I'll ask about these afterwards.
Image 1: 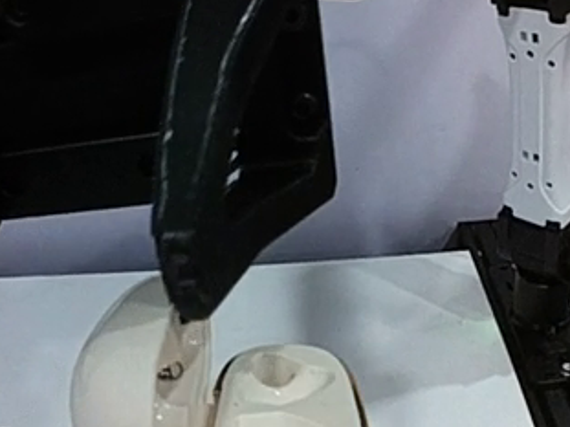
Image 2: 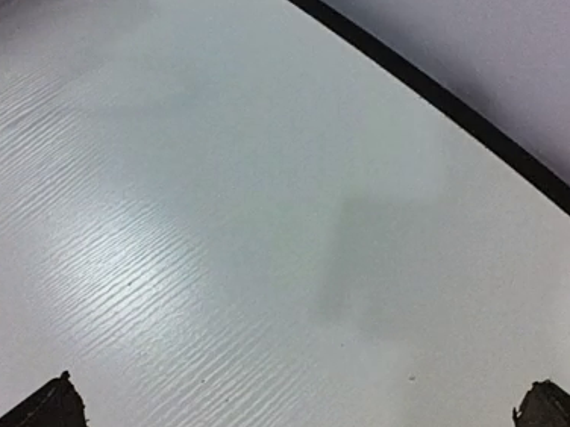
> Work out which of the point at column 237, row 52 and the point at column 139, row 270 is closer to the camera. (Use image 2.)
the point at column 139, row 270
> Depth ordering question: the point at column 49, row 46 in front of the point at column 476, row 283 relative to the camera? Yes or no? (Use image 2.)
no
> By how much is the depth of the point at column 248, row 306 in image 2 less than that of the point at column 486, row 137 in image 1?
45.4 cm
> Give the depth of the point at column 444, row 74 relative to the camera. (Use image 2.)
41.5 cm
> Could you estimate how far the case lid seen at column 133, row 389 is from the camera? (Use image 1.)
8.8 cm
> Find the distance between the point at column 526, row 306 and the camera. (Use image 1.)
59.5 cm
